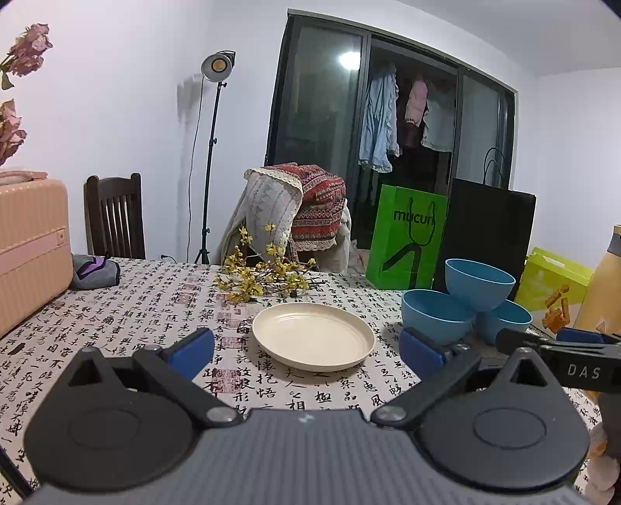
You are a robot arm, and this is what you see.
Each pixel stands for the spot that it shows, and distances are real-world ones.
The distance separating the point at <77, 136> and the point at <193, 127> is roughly 1.2 metres.
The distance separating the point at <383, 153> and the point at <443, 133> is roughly 0.9 metres.
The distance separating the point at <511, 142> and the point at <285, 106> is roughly 2.3 metres.
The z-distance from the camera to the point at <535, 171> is 2.3 metres.
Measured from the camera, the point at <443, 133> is 2.8 metres away.
